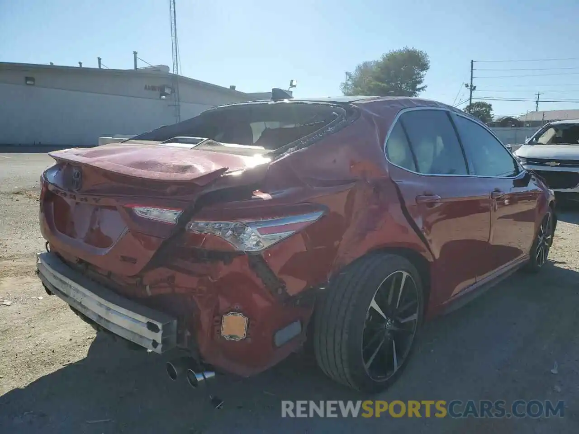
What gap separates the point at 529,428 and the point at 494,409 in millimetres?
200

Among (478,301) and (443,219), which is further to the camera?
(478,301)

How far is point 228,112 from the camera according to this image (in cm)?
365

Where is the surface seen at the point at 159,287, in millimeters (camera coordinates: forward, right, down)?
(2092, -606, 329)

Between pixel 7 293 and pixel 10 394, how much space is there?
1617mm

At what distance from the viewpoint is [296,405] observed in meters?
2.59

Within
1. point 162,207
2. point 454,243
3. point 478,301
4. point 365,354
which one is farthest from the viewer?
point 478,301

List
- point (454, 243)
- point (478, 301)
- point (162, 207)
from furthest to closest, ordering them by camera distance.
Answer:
1. point (478, 301)
2. point (454, 243)
3. point (162, 207)

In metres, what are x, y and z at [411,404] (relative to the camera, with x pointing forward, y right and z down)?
(2.65, 0.73, 1.12)

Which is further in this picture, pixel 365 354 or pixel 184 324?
pixel 365 354

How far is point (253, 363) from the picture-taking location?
2061 millimetres

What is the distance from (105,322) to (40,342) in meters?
1.35

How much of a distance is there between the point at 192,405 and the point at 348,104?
2.04 meters

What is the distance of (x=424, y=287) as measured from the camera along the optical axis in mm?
2965

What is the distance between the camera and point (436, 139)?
10.7 feet

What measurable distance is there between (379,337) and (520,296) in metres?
2.42

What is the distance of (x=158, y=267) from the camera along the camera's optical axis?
207cm

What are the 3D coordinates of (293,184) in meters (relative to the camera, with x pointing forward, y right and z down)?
(2.17, 0.02, -0.16)

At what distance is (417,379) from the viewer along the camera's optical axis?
2.90 meters

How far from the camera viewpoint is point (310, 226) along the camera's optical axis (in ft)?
6.92

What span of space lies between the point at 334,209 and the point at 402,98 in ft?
4.52

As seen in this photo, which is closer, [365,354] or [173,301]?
[173,301]

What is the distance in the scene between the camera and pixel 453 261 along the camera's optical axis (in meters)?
3.09
